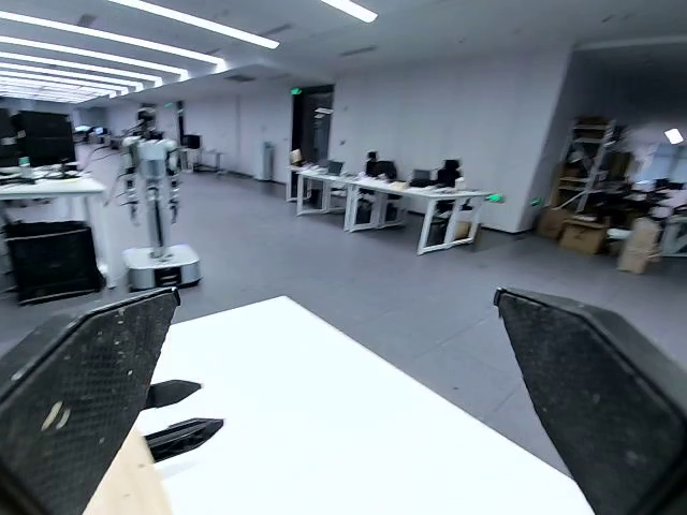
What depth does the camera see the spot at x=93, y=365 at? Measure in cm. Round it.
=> 6 centimeters.
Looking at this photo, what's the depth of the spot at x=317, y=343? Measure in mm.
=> 651 millimeters.
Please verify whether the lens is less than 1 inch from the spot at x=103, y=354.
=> No.
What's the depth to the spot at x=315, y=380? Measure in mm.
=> 554 millimeters.
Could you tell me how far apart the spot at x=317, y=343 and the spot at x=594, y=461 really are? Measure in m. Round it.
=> 0.61 meters.
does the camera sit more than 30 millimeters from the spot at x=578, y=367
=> Yes.
